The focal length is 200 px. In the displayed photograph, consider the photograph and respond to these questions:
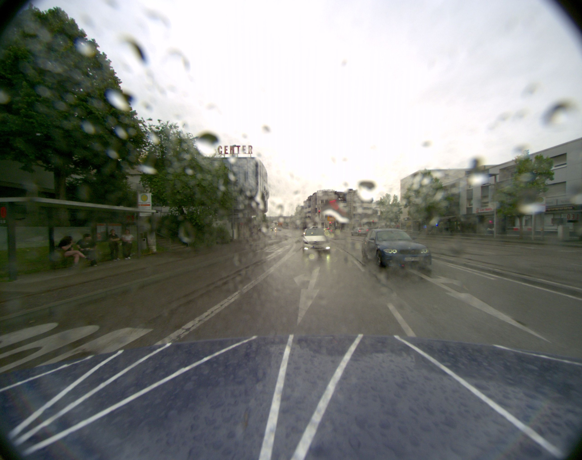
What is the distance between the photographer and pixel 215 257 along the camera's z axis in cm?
1177

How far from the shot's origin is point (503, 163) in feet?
85.8

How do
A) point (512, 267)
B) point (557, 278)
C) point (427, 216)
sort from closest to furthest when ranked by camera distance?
1. point (557, 278)
2. point (512, 267)
3. point (427, 216)

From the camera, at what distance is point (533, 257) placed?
10045mm

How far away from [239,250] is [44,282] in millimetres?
9444

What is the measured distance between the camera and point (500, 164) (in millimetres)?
26510

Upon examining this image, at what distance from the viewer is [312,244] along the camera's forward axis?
1309 centimetres

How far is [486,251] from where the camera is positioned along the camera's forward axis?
1230 cm

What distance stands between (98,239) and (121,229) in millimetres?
1219

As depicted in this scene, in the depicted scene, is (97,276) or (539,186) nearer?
(97,276)

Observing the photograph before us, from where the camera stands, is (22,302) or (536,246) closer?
(22,302)

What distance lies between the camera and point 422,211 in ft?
111

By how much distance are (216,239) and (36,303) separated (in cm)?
1725

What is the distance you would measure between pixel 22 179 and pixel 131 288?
18396 mm

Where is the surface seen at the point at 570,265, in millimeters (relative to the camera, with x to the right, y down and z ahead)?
(10612, 1270, 7797)

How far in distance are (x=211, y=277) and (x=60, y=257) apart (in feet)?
19.4

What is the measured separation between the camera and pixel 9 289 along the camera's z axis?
580 centimetres

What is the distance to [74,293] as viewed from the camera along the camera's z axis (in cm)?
541

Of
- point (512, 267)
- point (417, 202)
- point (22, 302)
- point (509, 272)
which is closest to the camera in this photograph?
point (22, 302)

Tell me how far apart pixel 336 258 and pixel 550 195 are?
89.2ft

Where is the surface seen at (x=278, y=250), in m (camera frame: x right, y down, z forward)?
(-1.03, 1.39, 15.67)

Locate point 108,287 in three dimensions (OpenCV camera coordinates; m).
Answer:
(-5.34, 1.60, 5.93)
